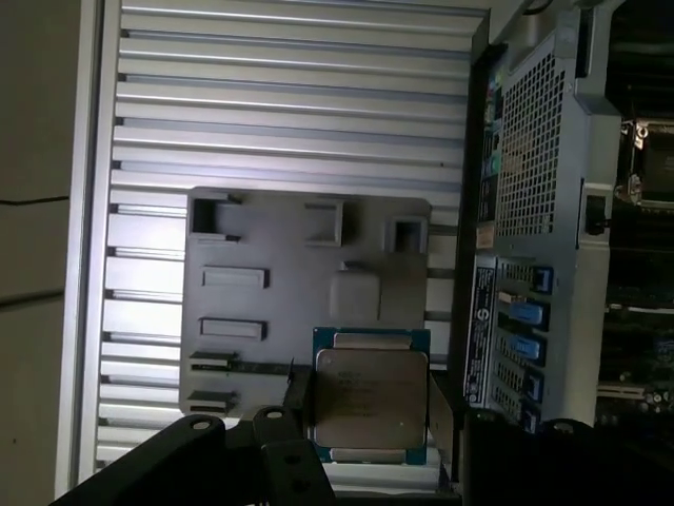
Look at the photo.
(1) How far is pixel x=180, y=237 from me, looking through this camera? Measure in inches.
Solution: 15.0 in
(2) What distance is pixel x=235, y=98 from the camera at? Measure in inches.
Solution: 14.8 in
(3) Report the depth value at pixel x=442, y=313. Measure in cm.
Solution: 38.2 cm
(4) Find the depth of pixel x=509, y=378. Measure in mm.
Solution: 319 mm
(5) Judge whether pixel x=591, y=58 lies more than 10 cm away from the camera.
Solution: Yep
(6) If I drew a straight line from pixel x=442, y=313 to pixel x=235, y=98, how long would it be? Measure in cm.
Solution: 27.2 cm
